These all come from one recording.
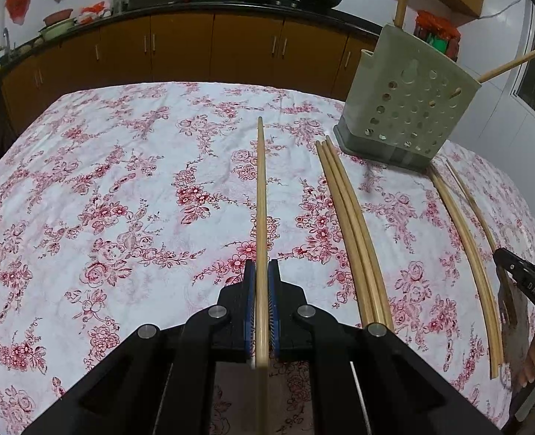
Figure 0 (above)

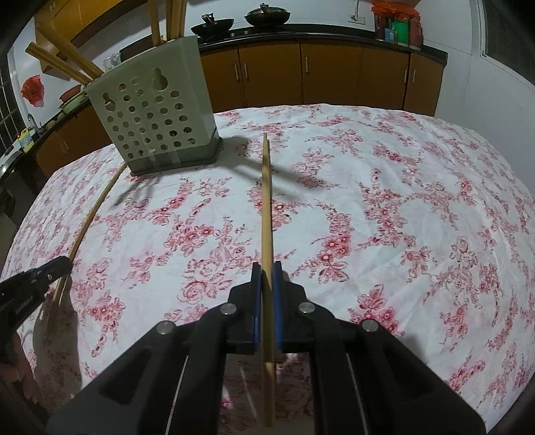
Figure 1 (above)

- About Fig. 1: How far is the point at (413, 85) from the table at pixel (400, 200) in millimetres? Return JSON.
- {"result_mm": 1603}
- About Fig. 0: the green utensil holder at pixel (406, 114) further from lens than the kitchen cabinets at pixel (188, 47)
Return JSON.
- {"result": false}
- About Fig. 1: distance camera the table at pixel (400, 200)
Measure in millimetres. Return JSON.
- {"result_mm": 160}
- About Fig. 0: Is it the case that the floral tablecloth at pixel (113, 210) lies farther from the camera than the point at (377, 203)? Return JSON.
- {"result": false}
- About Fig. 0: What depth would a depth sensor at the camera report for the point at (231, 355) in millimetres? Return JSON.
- {"result_mm": 63}
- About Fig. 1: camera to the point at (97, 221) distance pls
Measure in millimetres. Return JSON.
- {"result_mm": 186}
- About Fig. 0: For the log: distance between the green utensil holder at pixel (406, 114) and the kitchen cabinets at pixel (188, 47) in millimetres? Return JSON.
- {"result_mm": 1319}
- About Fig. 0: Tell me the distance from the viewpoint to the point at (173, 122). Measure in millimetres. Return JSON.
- {"result_mm": 214}
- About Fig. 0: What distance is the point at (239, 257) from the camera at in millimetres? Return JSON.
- {"result_mm": 137}
